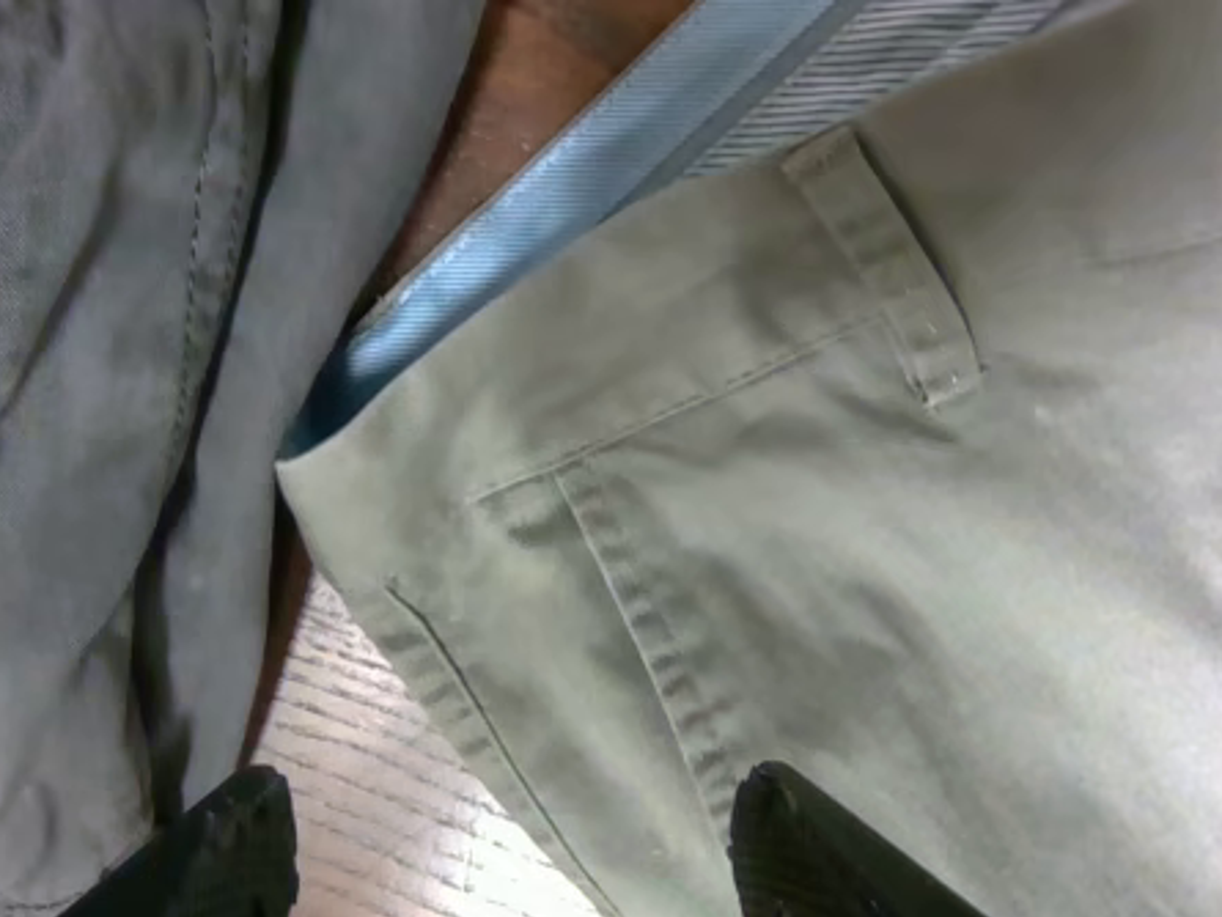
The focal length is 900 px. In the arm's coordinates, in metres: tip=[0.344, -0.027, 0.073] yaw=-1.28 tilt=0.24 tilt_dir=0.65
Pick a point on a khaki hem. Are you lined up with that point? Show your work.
Khaki hem: pixel (869, 550)
Where the gripper would land: (547, 570)
Error right in the image ~ 0.061 m
Error up in the image ~ 0.007 m
Image right, in the arm's axes = (cos(yaw), sin(yaw)) = (cos(-1.28), sin(-1.28)) = (0.287, -0.958)
Image up, in the arm's axes = (-sin(yaw), cos(yaw)) = (0.958, 0.287)
Move = error right * image right + error up * image up = 0.061 * (0.287, -0.958) + 0.007 * (0.958, 0.287) = (0.024, -0.056) m
New position = tip + move = (0.344, -0.027) + (0.024, -0.056) = (0.368, -0.083) m
Length of the move = sqrt(0.024**2 + (-0.056)**2) = 0.061 m
Lined up (within 0.02 m)? 0.061 >= 0.02, so no
